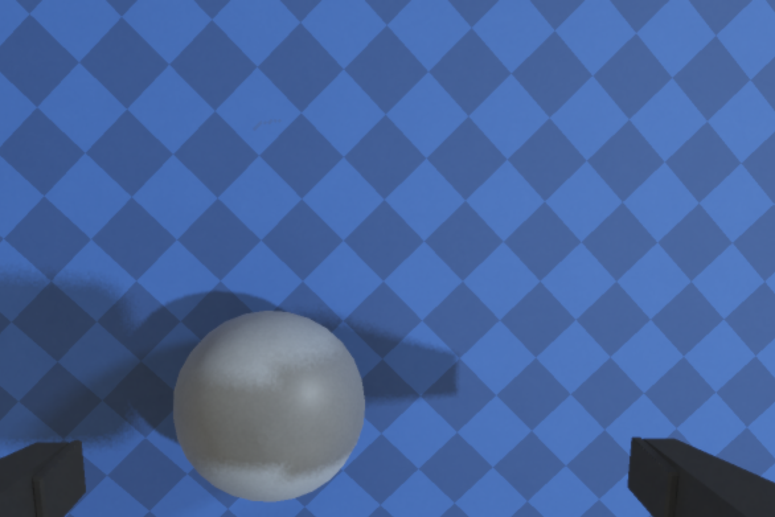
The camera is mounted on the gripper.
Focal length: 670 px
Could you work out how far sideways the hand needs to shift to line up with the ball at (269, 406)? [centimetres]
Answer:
1.8 cm left
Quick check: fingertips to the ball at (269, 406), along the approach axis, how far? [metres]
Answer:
0.007 m
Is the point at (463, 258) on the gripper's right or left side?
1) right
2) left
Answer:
1) right
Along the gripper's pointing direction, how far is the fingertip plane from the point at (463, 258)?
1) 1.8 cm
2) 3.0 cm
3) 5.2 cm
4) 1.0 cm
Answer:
3) 5.2 cm
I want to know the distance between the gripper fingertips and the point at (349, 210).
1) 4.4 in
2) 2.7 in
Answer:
2) 2.7 in
